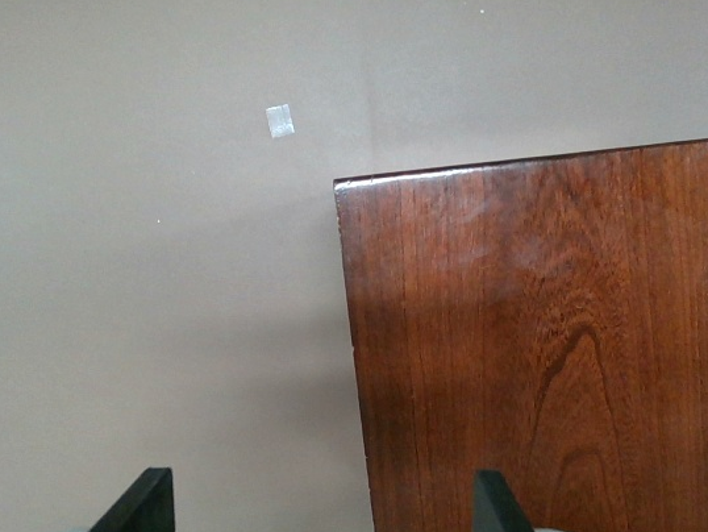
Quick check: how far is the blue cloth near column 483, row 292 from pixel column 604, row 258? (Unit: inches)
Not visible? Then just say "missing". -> missing
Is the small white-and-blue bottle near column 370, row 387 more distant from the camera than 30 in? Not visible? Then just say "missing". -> missing
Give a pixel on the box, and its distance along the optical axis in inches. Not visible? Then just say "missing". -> column 550, row 364, 13.5 in
